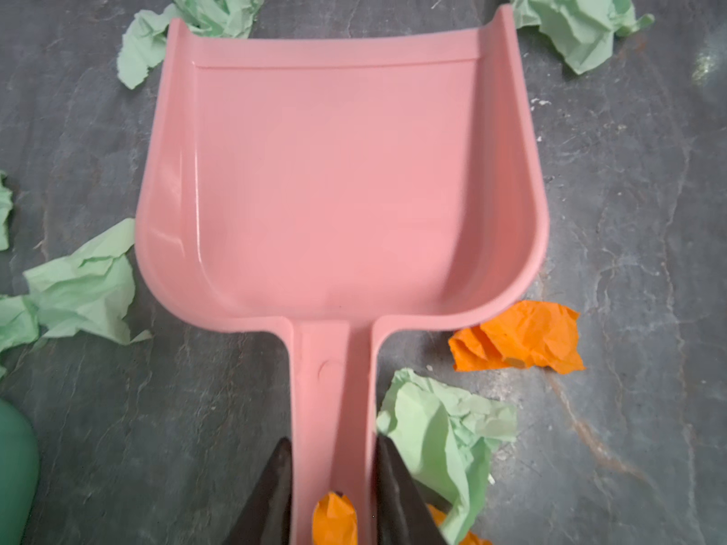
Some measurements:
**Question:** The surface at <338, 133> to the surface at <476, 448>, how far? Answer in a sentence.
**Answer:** The distance separating the surface at <338, 133> and the surface at <476, 448> is roughly 16.2 cm.

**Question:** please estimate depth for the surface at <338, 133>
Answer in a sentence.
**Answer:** The scene depth at the surface at <338, 133> is 13.5 cm.

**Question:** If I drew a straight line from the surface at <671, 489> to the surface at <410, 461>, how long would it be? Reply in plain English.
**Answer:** Straight-line distance, the surface at <671, 489> to the surface at <410, 461>: 13.5 cm.

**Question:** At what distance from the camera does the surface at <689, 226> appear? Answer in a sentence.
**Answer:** The estimated depth of the surface at <689, 226> from the camera is 20.2 cm.

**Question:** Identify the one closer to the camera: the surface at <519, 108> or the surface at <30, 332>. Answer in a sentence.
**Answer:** When the surface at <519, 108> and the surface at <30, 332> are compared by distance to the camera, the closer is the surface at <519, 108>.

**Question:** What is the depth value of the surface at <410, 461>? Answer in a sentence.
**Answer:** The distance from the camera to the surface at <410, 461> is 15.7 cm.

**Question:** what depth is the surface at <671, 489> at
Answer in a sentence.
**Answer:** The surface at <671, 489> sits 16.9 cm from the camera.

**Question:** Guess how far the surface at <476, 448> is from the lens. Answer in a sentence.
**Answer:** The estimated depth of the surface at <476, 448> from the camera is 16.3 cm.

